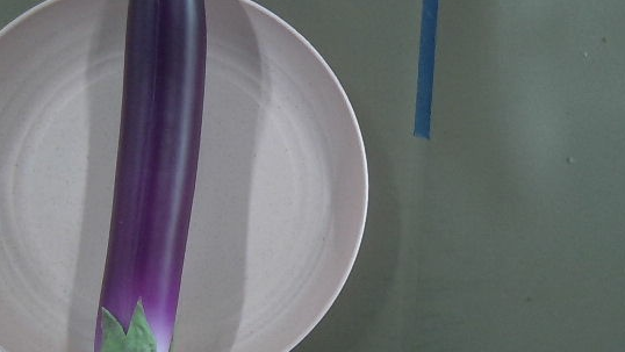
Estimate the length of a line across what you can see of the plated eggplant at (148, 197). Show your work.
Physical span ≈ 3.8 cm
Endpoints: (113, 194), (192, 202)
Span in the image = √((192 − 113)² + (202 − 194)²) = 79 px
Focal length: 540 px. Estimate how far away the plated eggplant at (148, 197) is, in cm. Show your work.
Depth = focal length × physical span ÷ span in the image = 540 × 3.8 ÷ 79 = 26.0 cm
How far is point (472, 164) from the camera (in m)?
0.34
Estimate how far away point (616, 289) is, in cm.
34.7
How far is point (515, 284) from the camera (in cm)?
33.8
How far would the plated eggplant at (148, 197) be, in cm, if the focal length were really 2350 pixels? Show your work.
Depth = focal length × physical span ÷ span in the image = 2350 × 3.8 ÷ 79 = 113.0 cm
